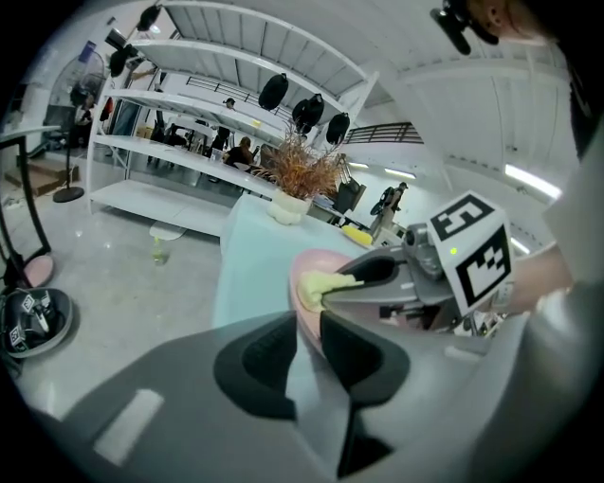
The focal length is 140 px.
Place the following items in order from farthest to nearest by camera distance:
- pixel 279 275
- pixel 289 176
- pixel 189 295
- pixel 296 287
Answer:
pixel 189 295, pixel 289 176, pixel 279 275, pixel 296 287

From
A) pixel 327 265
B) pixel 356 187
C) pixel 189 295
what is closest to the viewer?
pixel 327 265

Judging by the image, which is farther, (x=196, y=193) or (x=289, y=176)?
(x=196, y=193)

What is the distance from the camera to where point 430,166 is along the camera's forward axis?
2.72 metres

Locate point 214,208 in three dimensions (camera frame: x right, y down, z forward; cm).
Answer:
(-88.1, -32.9, 130.1)

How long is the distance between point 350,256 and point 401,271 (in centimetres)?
29.9

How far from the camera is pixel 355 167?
557.4cm

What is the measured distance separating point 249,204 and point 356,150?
597.1 cm

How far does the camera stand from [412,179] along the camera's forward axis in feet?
11.62

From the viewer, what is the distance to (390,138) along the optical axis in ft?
10.89

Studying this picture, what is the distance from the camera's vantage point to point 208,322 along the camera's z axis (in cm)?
60.2

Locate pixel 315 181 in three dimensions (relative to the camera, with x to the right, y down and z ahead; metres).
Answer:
(0.032, -0.149, 0.335)

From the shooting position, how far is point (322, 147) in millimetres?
1272

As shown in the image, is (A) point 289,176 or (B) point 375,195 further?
(B) point 375,195

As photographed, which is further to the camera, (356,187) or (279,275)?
(356,187)

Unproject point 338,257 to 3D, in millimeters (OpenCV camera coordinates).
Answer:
(76, 32, 285)

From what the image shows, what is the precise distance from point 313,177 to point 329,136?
87.2 cm

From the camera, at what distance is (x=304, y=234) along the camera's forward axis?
1.339 ft

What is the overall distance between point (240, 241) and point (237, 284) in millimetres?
96

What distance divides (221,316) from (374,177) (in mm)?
5924

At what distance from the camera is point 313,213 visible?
1638 mm

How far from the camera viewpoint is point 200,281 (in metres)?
0.78

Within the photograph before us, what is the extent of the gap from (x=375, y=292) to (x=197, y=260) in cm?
112.8
